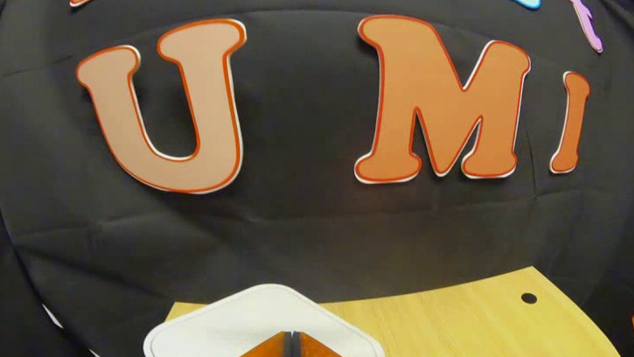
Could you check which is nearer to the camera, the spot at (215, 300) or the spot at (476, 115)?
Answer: The spot at (476, 115), by the look of it.
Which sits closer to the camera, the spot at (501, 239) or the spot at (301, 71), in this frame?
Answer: The spot at (301, 71) is nearer.
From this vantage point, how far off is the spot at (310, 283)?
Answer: Somewhere near 0.598m.
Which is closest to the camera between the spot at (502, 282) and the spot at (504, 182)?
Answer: The spot at (504, 182) is in front.
